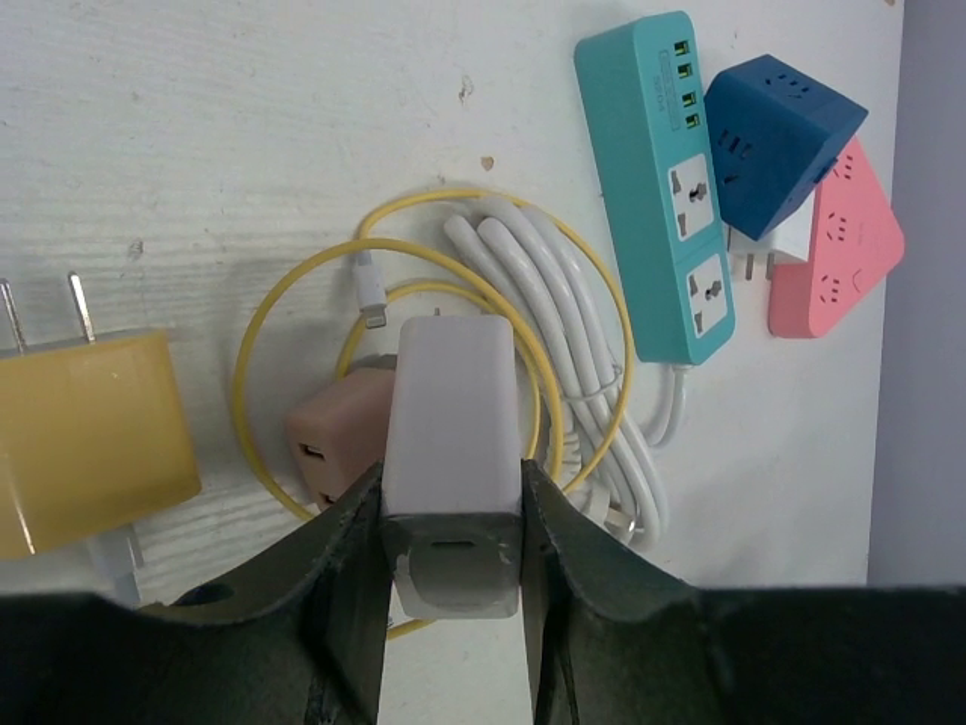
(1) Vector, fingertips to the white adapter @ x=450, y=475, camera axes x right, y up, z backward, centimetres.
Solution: (0.0, 0.3, 3.3)
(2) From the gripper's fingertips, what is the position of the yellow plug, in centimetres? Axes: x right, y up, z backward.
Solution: (-7.9, 0.8, 2.0)
